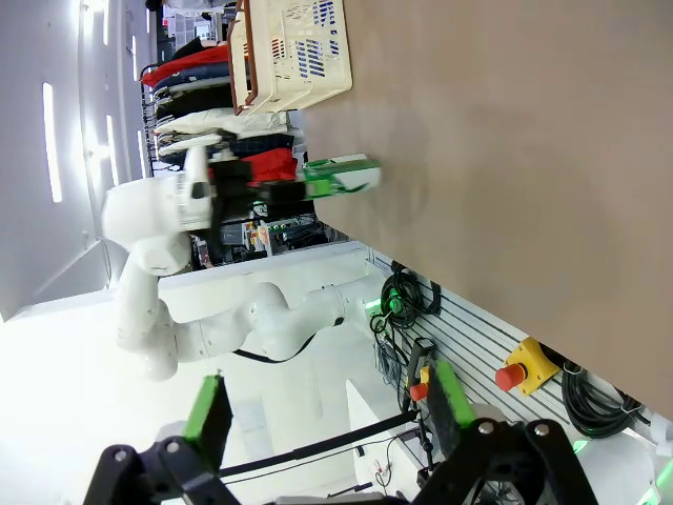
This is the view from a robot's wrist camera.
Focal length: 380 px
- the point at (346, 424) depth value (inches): 90.7
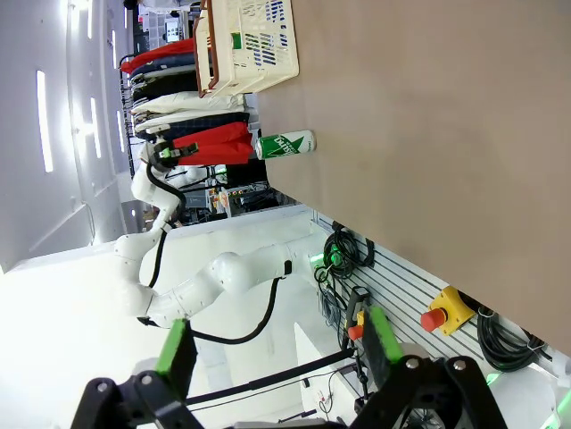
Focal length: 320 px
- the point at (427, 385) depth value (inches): 4.1
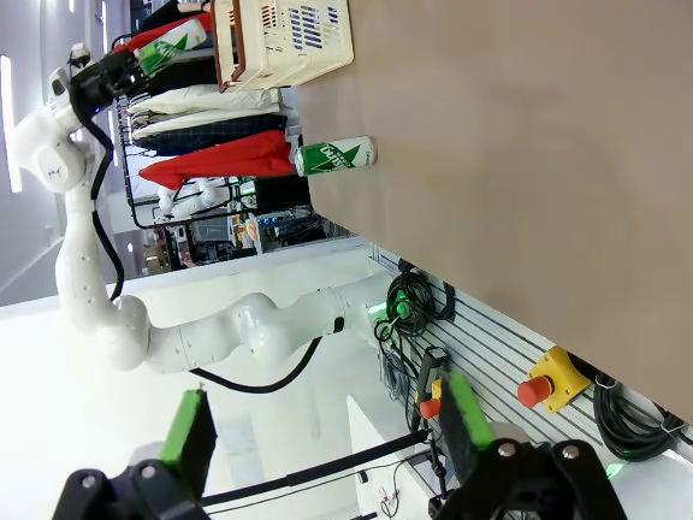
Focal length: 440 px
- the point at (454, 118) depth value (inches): 20.0
